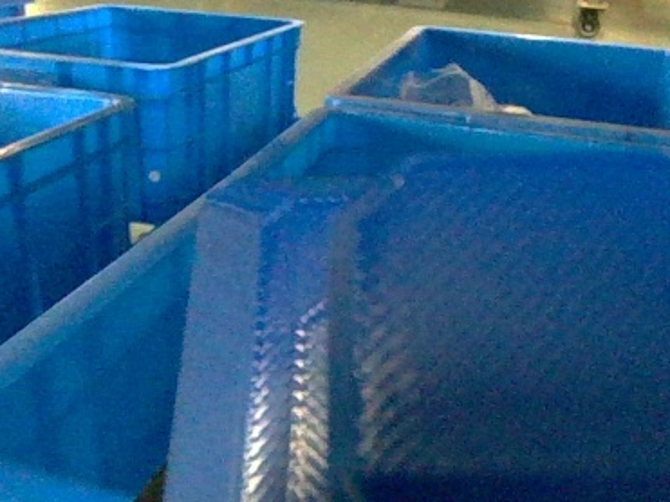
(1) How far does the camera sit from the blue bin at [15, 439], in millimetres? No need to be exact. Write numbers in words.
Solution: Two hundred twenty-six millimetres.
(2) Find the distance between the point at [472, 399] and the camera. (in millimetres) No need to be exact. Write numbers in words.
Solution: Seventy millimetres.
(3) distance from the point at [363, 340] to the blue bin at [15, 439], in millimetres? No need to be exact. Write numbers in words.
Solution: One hundred eighty-seven millimetres.
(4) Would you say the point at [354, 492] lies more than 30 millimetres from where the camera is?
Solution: Yes.
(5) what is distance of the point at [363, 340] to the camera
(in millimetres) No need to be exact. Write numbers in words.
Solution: Seventy-five millimetres.
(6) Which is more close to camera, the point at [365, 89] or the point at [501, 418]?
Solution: The point at [501, 418].
